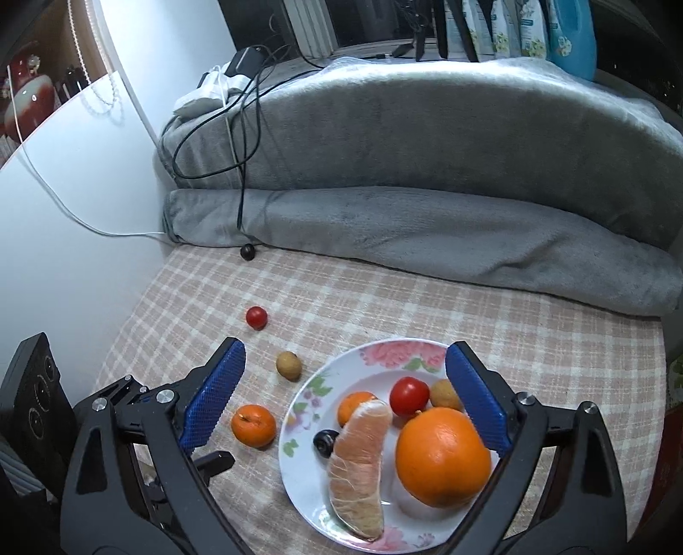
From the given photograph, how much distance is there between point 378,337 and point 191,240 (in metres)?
0.384

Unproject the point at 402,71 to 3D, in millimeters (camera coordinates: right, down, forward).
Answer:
(54, -179, 185)

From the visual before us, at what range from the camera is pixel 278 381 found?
24.1 centimetres

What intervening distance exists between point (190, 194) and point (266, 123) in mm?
248

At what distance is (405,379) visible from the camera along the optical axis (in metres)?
0.189

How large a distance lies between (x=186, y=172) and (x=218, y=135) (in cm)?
14.1

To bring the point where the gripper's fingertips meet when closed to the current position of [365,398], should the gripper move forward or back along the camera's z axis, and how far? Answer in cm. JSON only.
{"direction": "forward", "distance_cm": 5.1}

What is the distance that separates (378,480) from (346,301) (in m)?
0.186

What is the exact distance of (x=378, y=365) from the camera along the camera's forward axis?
20.7 cm

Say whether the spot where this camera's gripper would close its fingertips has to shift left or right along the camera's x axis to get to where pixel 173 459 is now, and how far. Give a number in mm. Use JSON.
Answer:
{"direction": "left", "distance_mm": 42}

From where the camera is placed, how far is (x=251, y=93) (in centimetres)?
26.6

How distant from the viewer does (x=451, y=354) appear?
4.09 inches

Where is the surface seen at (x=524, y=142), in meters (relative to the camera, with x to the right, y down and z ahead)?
(0.161, -0.112, 0.172)

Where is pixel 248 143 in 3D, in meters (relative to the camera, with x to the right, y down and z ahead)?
(-0.124, -0.164, 0.301)

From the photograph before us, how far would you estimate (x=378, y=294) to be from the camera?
0.921 feet

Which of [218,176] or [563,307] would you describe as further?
[218,176]

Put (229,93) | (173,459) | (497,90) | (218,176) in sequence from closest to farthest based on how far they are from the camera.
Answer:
(173,459) → (497,90) → (229,93) → (218,176)

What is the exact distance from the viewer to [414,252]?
0.894 ft

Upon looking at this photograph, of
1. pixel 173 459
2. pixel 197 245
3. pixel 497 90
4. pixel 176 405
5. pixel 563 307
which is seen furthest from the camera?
pixel 197 245

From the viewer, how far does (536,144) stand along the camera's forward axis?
16.7 centimetres

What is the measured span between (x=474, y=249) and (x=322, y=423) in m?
0.216

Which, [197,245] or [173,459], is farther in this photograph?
[197,245]

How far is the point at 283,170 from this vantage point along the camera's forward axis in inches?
12.83

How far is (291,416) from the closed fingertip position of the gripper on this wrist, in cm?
10.6

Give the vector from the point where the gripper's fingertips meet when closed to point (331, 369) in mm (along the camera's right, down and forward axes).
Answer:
(-11, 45, 76)

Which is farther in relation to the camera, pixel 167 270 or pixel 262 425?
pixel 167 270

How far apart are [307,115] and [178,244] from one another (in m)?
0.386
